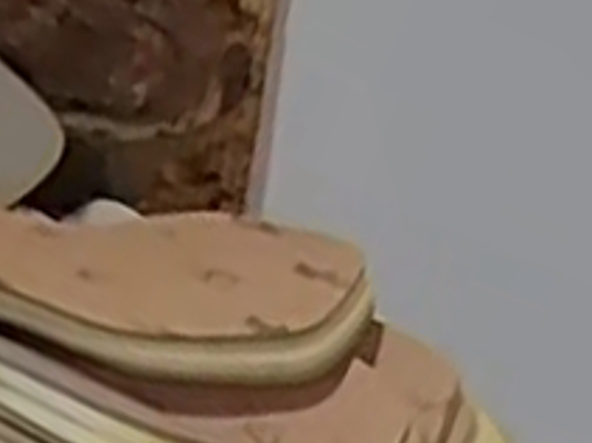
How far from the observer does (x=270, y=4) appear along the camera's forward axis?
77.0 centimetres

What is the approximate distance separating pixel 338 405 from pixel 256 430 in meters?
0.03

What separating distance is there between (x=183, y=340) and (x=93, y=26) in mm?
166

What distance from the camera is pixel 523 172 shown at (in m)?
0.74

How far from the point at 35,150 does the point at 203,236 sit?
0.10m

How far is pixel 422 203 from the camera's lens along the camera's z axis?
0.79 meters

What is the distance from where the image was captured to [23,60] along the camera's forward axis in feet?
2.65

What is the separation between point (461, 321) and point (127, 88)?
193 millimetres

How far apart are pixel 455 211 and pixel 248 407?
137mm

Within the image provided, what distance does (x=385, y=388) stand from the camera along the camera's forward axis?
2.402 ft

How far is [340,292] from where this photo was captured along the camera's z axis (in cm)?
71.7

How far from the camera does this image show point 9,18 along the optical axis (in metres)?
0.80

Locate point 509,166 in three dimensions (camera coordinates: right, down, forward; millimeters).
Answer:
(87, -23, 742)

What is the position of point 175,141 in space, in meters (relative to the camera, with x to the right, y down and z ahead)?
(-0.056, -0.037, 0.828)

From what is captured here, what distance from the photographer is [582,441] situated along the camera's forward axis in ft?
2.94

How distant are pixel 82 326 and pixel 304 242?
9.7 cm

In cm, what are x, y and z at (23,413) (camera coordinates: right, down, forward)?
(-10.3, 7.3, 67.5)

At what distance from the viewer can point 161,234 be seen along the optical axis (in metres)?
0.75
